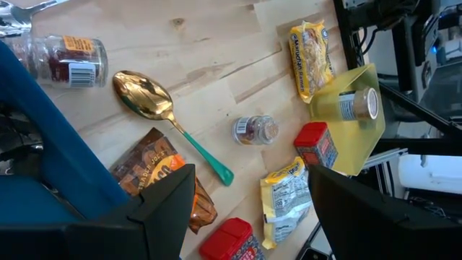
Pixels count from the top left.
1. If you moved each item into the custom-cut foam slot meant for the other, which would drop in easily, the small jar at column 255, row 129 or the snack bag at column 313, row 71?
The small jar.
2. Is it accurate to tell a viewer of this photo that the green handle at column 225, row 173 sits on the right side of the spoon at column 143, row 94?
Yes.
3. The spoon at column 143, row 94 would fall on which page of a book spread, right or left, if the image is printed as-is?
Left.
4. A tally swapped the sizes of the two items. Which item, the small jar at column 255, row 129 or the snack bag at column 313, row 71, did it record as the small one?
The snack bag.
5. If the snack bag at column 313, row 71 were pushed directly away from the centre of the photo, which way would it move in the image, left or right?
Right.
